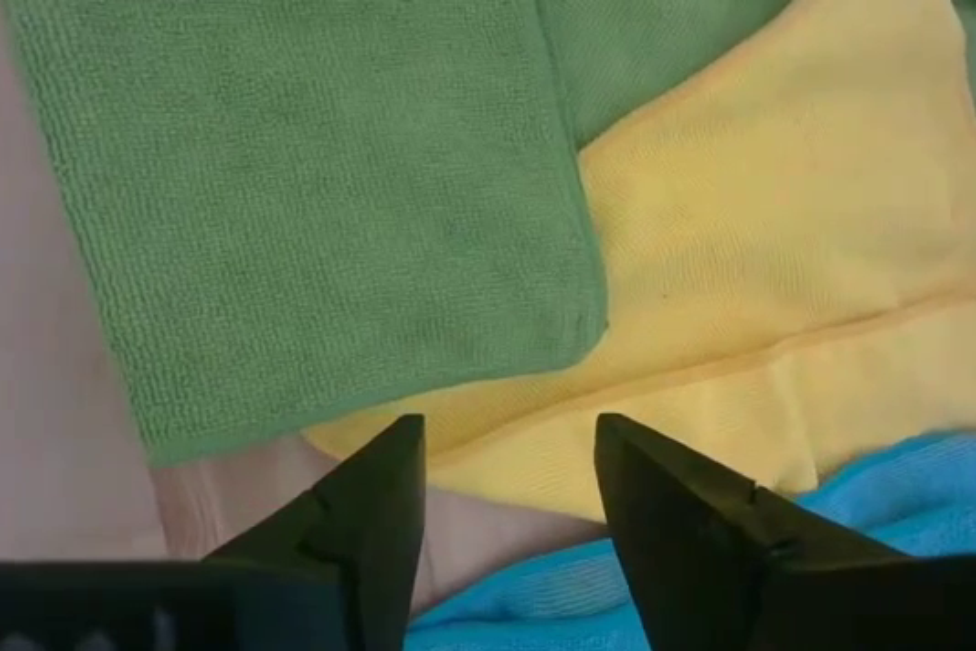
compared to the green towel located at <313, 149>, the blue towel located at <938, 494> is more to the right in this shot.
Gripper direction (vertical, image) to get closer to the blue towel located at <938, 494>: down.
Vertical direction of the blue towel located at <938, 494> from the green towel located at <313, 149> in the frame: down
